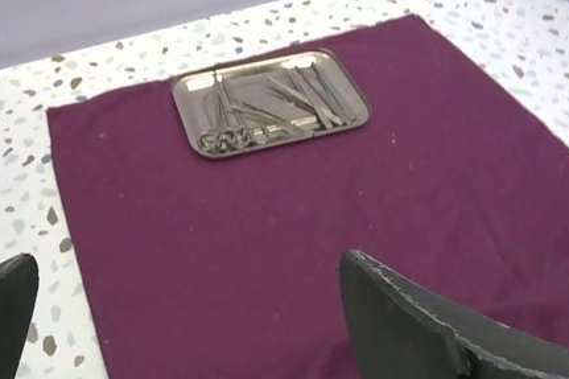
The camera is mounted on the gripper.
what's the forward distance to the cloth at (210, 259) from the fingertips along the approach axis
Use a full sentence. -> The forward distance from the fingertips along the tool axis to the cloth at (210, 259) is 21.5 centimetres.
